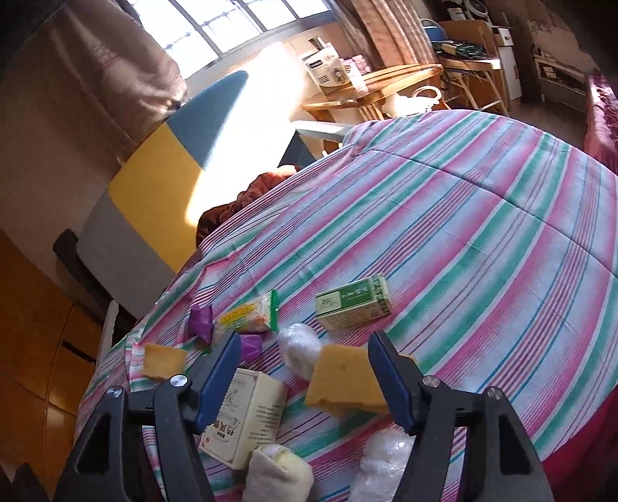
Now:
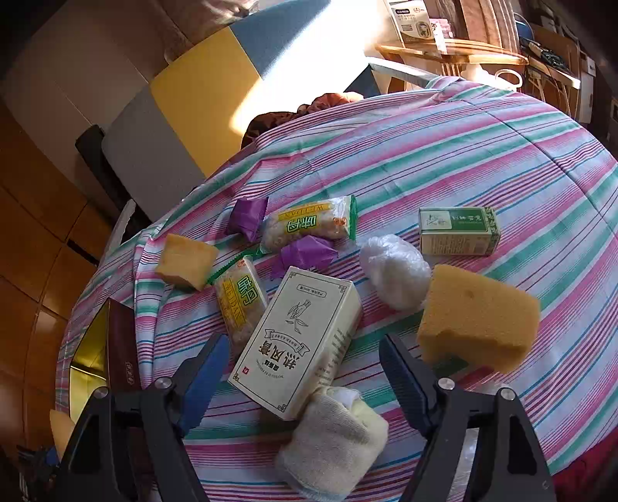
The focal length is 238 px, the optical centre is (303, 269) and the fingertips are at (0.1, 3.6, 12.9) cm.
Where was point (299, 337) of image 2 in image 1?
[233, 415]
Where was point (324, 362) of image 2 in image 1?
[254, 429]
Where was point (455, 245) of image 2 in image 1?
[351, 317]
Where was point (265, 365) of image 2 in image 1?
[217, 435]
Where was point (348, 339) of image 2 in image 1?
[279, 408]
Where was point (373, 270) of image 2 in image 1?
[284, 356]
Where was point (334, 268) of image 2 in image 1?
[266, 355]
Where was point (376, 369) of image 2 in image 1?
[304, 428]
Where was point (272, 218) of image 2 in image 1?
[217, 321]
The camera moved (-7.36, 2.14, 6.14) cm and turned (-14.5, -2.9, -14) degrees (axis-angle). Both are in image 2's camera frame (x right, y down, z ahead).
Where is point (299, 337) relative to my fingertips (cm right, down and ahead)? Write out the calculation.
Match in image 1: (233, 415)
Lens distortion: too large to triangulate
Depth by eye ~ 14.4 cm
Right of the camera = (x - centre x) * depth / focal length = (299 - 303) * 14.4 / 238 = -0.2 cm
Down from the camera = (y - centre y) * depth / focal length = (337 - 269) * 14.4 / 238 = 4.1 cm
Offset = (right, down, depth) - fingertips = (-0.2, 4.1, 14.4) - (0.1, 3.6, 12.9) = (-0.3, 0.5, 1.5) cm
If I closed now, would that point be between the fingertips? maybe
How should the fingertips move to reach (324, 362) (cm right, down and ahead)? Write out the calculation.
Match in image 1: (254, 429)
Lens distortion: too large to triangulate
Depth by eye ~ 14.1 cm
Right of the camera ~ 1.3 cm
Down from the camera ~ 5.8 cm
Offset = (right, down, depth) - fingertips = (1.3, 5.8, 14.1) - (0.1, 3.6, 12.9) = (1.2, 2.2, 1.2) cm
If I closed now, would that point be between the fingertips? no
